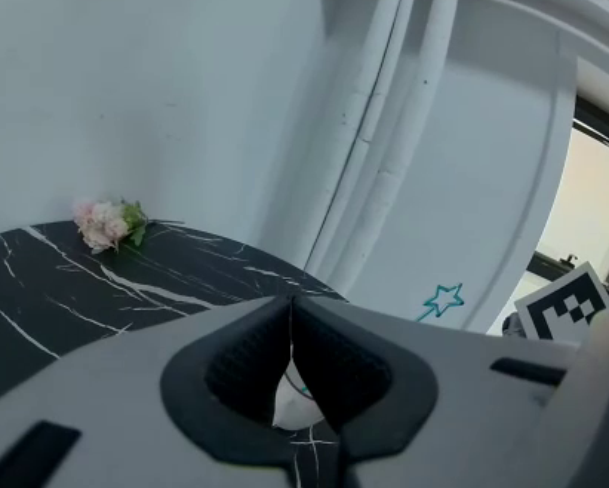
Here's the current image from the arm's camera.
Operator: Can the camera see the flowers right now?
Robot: Yes.
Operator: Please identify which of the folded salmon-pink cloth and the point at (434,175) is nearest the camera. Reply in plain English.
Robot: I can't tell, because I don't see any folded salmon-pink cloth.
